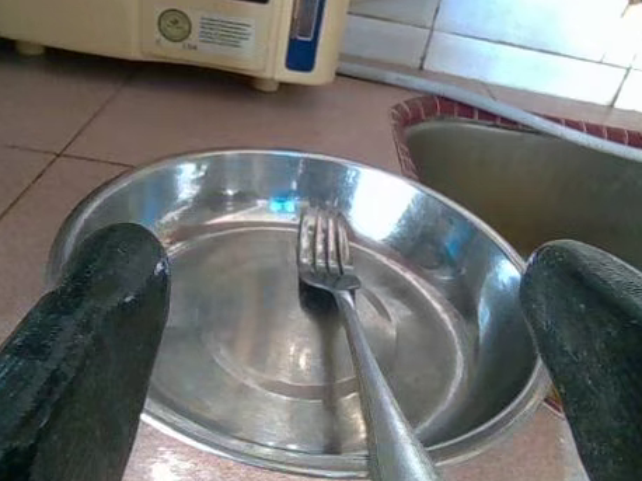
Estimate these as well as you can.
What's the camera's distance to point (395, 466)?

about 0.12m

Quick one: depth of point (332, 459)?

about 0.13m

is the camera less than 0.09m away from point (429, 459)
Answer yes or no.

no

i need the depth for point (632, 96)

about 0.54m

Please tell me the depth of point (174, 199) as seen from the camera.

about 0.22m

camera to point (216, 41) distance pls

about 0.34m

